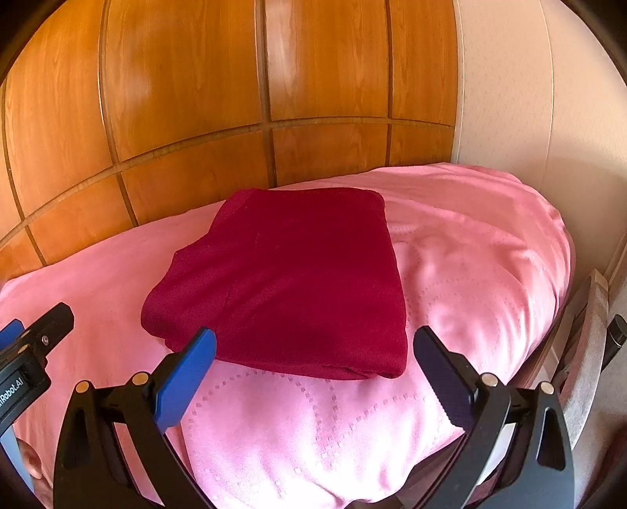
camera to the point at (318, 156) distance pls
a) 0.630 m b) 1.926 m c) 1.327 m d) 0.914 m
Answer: a
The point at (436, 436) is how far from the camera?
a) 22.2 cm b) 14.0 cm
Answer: b
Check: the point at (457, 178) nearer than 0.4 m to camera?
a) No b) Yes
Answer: a
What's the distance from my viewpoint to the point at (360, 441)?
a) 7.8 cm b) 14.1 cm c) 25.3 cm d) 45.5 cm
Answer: b
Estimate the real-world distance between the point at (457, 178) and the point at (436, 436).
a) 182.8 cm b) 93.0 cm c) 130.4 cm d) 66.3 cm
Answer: d
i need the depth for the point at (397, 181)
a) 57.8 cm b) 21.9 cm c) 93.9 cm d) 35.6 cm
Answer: a
